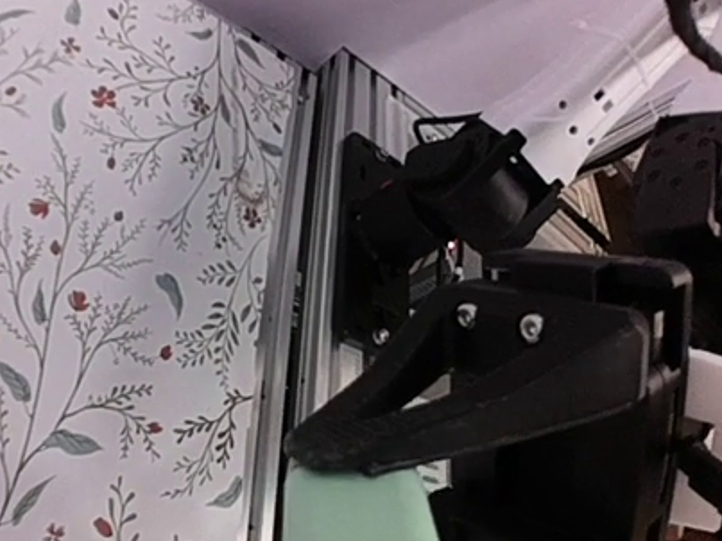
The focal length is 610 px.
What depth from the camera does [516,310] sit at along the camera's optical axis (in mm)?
143

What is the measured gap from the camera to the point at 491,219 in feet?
1.269

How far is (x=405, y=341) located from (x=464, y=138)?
10.55 inches

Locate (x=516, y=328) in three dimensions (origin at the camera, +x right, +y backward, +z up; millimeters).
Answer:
(37, -142, -14)

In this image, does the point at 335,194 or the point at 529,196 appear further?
the point at 335,194

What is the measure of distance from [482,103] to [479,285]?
0.550 metres

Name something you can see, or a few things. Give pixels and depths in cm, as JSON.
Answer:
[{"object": "aluminium rail", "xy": [273, 411], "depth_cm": 36.0}]

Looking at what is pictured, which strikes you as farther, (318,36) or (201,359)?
(318,36)

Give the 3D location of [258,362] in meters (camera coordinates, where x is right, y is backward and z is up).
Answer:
(-0.062, -0.368, -0.056)

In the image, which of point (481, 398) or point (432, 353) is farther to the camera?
point (432, 353)

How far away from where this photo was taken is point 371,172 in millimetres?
516

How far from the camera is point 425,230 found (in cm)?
43.5

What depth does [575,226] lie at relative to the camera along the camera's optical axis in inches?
28.35

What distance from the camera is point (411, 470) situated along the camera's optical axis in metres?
0.113

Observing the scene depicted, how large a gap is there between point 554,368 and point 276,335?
28.3 cm

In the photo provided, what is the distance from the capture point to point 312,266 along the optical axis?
43.4 centimetres

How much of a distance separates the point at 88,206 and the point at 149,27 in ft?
0.554

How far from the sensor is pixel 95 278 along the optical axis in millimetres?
311
